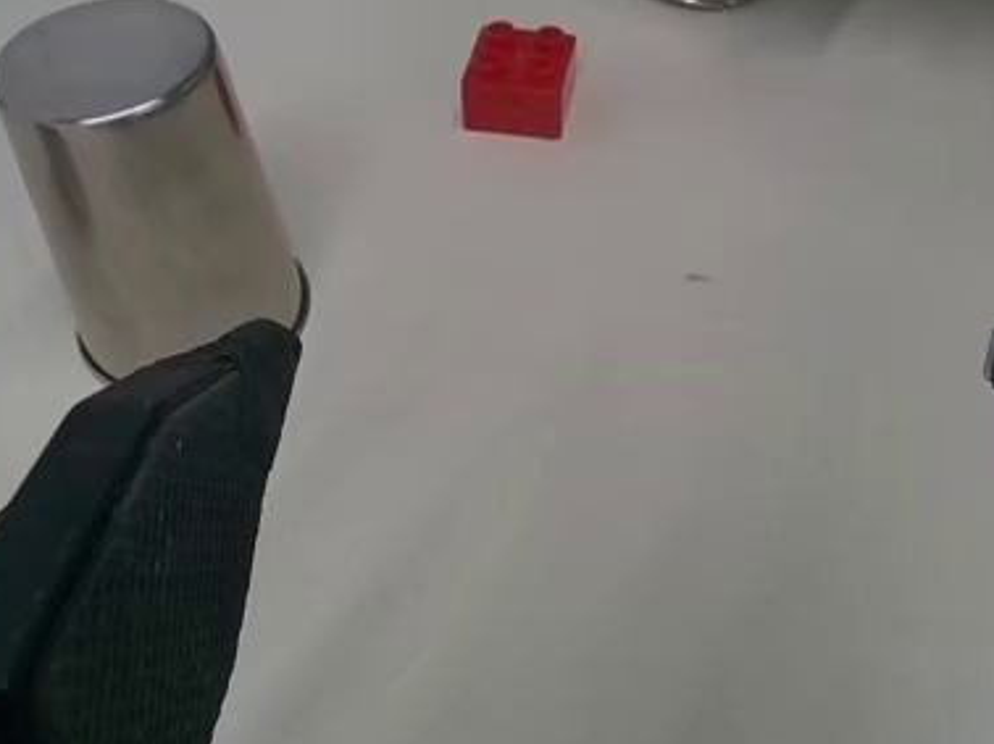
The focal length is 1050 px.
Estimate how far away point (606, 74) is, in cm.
33.7
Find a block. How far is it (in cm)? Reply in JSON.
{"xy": [519, 77], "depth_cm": 31.2}
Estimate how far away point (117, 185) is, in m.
0.226
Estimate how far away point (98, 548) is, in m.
0.064
